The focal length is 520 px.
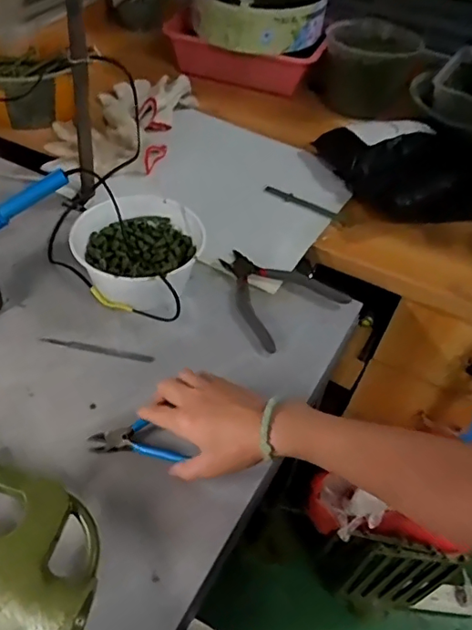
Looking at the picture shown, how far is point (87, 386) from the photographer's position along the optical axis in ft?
1.886

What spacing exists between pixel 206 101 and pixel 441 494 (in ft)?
2.863

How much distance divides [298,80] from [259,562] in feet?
3.339

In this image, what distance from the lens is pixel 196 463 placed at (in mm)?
469

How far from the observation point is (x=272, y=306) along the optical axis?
69.1 cm

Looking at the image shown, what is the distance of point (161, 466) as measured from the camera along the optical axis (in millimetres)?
502

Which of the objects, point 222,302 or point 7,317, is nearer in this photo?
point 7,317

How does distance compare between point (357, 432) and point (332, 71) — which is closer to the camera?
point (357, 432)

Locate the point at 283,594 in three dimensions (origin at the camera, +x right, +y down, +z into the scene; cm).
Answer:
(10.7, 62.6, 111.4)

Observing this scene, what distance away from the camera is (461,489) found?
412 mm

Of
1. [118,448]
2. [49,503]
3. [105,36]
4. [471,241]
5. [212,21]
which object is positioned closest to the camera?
[49,503]

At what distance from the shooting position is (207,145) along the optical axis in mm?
925

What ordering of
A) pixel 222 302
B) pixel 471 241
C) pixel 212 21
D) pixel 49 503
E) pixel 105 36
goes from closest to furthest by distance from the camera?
pixel 49 503, pixel 222 302, pixel 471 241, pixel 212 21, pixel 105 36

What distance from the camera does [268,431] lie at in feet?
1.405

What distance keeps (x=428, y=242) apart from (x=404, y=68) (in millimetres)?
420

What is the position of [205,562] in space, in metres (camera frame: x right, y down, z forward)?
(-0.027, 0.225, 0.450)

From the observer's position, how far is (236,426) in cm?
44.4

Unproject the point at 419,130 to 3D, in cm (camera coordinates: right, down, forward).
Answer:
(29.8, -29.7, 92.9)

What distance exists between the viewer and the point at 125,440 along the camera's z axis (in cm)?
51.8

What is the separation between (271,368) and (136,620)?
1.037 ft

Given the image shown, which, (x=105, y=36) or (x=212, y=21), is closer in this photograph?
(x=212, y=21)

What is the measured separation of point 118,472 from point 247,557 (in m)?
0.756

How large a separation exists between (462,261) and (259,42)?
1.854 feet
